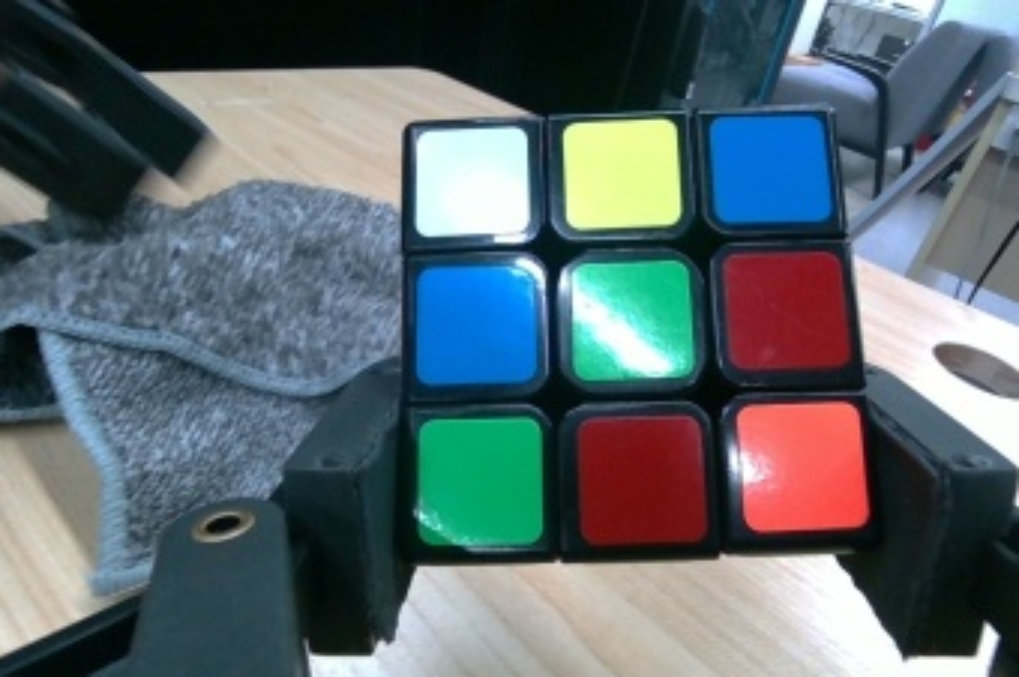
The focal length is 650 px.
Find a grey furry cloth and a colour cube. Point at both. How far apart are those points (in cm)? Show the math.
Grey furry cloth: pixel (172, 325), depth: about 18.6 cm
Colour cube: pixel (633, 405), depth: about 8.1 cm
Difference across the image: about 12.2 cm
Depth difference = 18.6 - 8.1 = 10.5 cm
Straight-line distance = sqrt(difference across the image^2 + depth difference^2) = sqrt(12.2^2 + 10.5^2) = 16.1 cm
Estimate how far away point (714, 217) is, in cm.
8.4
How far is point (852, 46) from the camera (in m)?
5.253
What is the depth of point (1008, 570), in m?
0.065
